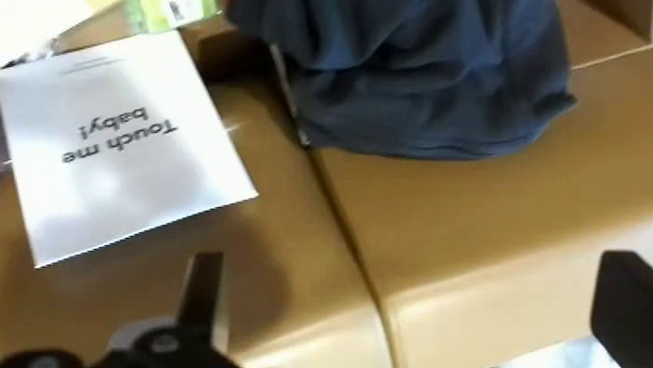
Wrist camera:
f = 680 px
1. Pixel <607, 109> and pixel <233, 60>: which of them is farther from the lens? Answer in JSON.
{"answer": "pixel <233, 60>"}
2. What's the distance to pixel <21, 337> from the camera position, in millimetres? No need to be exact. Answer in JSON.
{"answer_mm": 638}
3. Which is closer to where the photo was taken from, pixel <577, 27> or pixel <250, 278>? Answer in JSON.
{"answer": "pixel <250, 278>"}
4. For this image, determine the depth of pixel <16, 27>. I need it in millimetres. No need to be exact. Answer in JSON.
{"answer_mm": 771}
5. Tell me how far into the scene pixel <514, 74> sits, measured from the camera. I need it in millimetres. No need to be exact. Answer in JSON.
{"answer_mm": 686}
